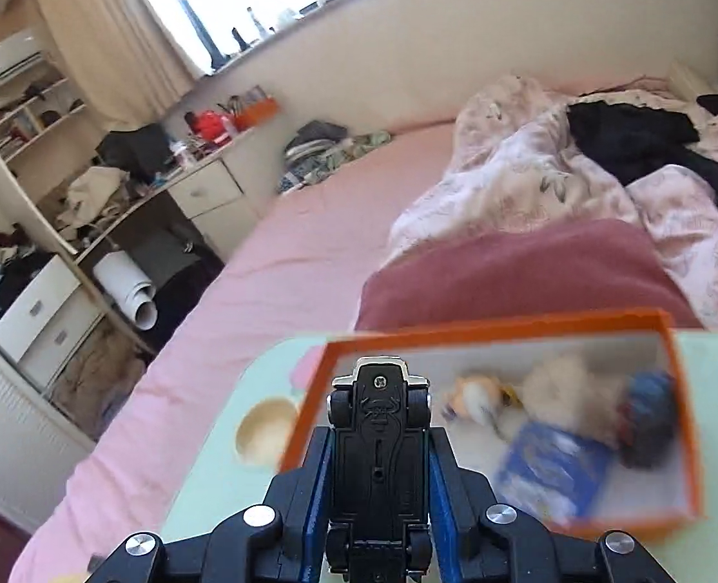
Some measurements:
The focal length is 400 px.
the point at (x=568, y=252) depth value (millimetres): 341
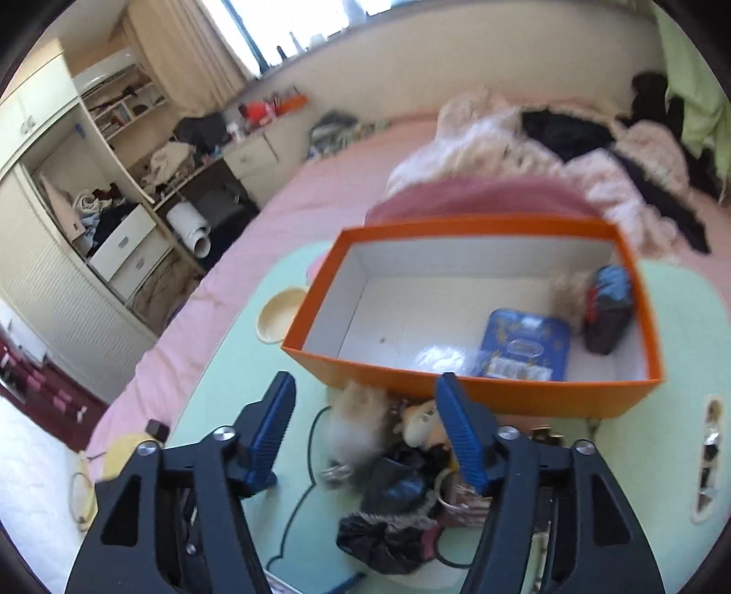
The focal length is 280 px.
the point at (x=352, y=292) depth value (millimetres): 270
